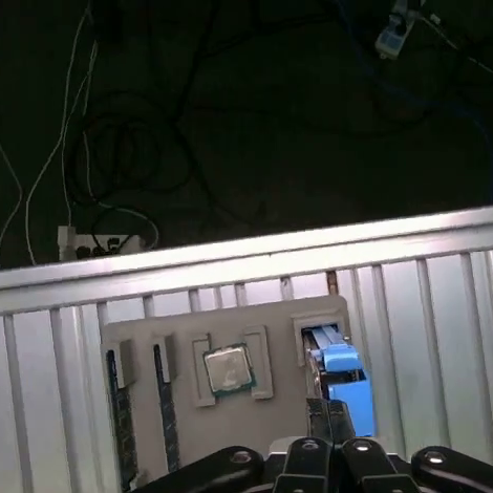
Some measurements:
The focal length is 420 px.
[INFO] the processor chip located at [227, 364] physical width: 3.6cm
